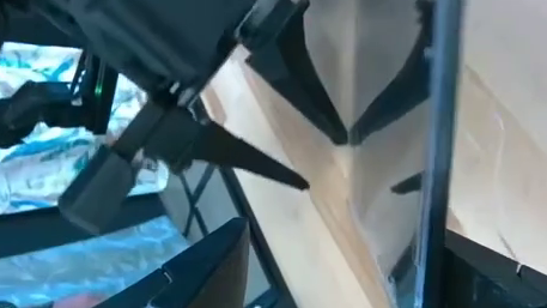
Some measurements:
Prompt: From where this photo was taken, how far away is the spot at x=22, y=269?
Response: Approximately 163.3 cm

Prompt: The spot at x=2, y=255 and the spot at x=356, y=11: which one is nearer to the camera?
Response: The spot at x=356, y=11

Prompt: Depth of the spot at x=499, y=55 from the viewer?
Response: Approximately 14.8 cm

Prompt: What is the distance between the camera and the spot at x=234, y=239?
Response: Approximately 9.0 cm

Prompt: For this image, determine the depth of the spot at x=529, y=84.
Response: Approximately 14.0 cm

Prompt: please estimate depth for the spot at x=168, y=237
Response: Approximately 192.8 cm

